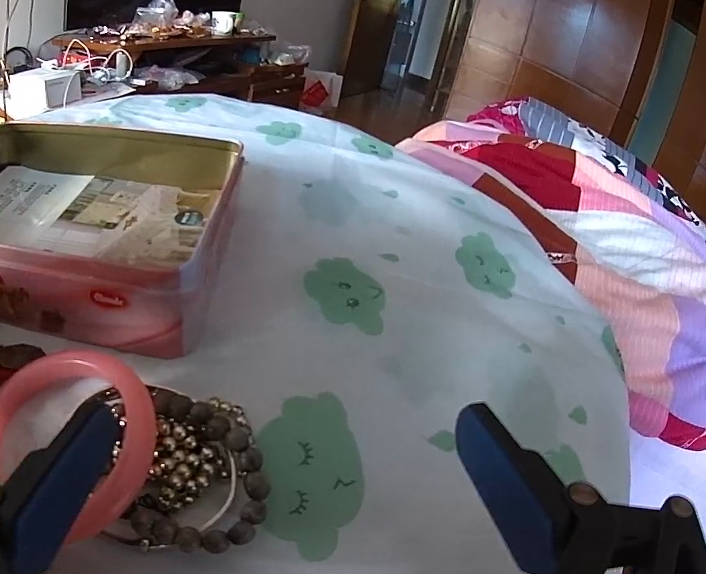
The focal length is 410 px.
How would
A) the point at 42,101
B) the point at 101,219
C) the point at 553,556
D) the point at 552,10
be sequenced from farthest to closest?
1. the point at 552,10
2. the point at 42,101
3. the point at 101,219
4. the point at 553,556

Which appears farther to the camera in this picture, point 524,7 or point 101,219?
point 524,7

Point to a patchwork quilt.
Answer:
(662, 268)

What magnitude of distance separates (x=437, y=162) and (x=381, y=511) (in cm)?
51.0

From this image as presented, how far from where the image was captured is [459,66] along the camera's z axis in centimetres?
269.0

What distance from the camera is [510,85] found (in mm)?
2534

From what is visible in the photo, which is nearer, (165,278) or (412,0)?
(165,278)

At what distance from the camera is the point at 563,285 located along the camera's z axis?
0.291m

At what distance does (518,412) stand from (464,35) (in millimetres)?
3303

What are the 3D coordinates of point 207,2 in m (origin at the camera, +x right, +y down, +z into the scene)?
(-0.580, -1.262, 1.410)

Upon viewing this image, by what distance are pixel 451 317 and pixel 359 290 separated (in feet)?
0.184

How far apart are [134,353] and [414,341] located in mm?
137

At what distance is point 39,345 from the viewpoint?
0.144 metres

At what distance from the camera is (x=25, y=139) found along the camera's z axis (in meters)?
0.222

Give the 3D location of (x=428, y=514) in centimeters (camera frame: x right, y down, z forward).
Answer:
(3.2, 8.6, 13.9)

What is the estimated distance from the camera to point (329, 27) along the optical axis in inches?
99.88

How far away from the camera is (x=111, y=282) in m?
0.137

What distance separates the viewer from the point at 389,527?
0.132m
